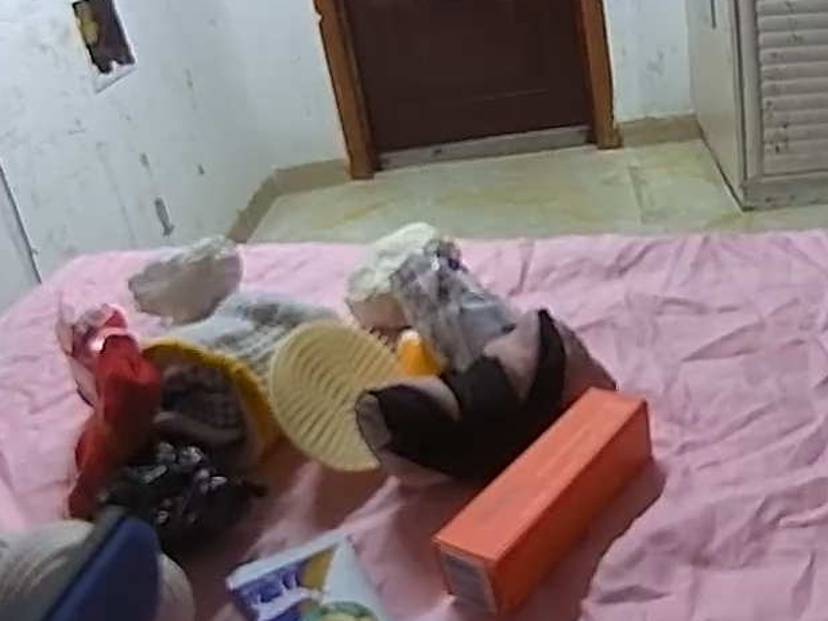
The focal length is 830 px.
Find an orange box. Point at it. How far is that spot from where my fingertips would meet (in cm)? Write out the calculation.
Where the fingertips would meet: at (505, 529), depth: about 12.9 cm
Orange box: at (540, 507), depth: about 23.9 cm
Forward = object depth - fingertip depth = 23.9 - 12.9 = 11.0 cm
Right of the fingertips: about 1.1 cm
Down from the fingertips: about 2.4 cm
Total distance = sqrt(forward^2 + right^2 + down^2) = sqrt(11.0^2 + 1.1^2 + 2.4^2) = 11.3 cm
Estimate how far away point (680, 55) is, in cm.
253.6
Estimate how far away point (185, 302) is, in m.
0.332
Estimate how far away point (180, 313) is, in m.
0.332
